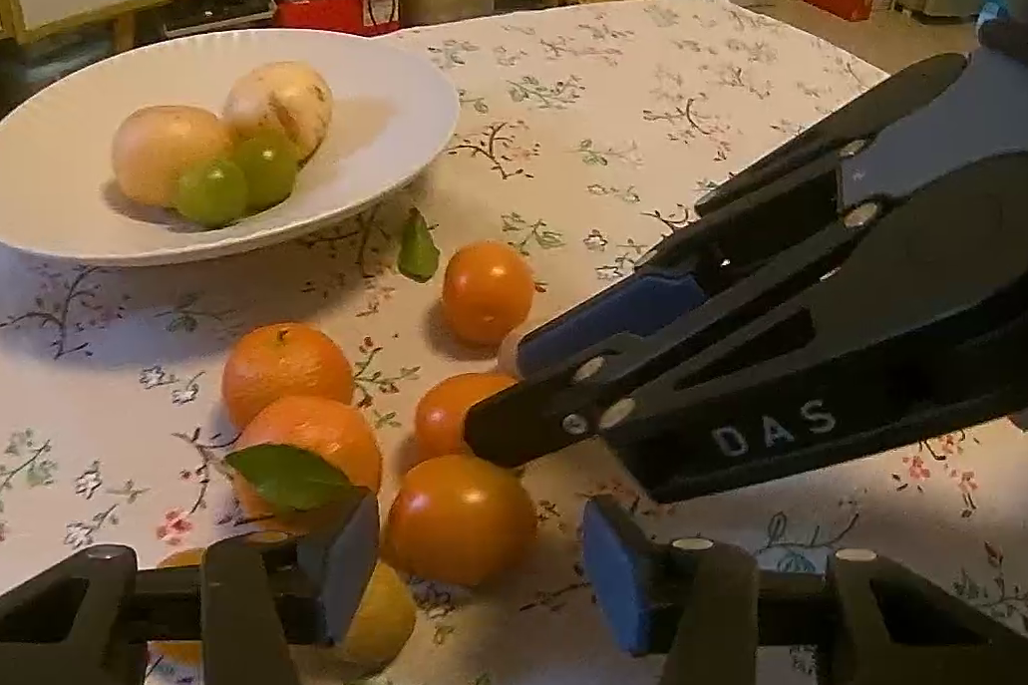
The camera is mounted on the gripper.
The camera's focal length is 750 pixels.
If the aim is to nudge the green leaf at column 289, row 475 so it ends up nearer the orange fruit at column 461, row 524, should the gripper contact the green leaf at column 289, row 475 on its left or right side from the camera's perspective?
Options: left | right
left
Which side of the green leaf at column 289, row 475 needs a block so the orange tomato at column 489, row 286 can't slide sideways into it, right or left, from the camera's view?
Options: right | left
right
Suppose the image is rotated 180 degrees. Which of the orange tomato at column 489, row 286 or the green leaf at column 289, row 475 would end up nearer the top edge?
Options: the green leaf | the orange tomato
the green leaf
